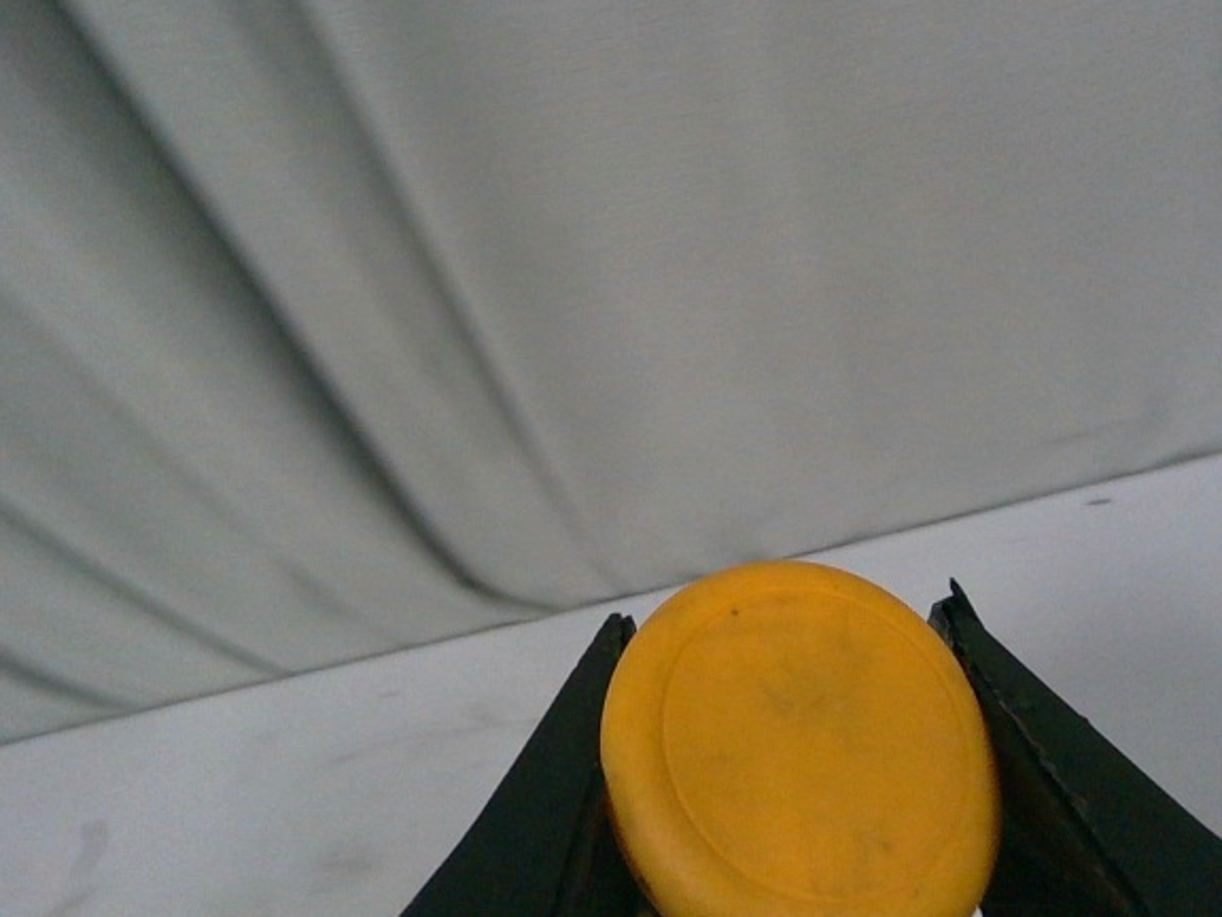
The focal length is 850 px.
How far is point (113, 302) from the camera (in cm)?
29.7
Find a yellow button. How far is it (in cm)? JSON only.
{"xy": [798, 765], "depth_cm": 7.0}
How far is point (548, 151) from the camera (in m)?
0.267
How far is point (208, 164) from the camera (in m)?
0.268
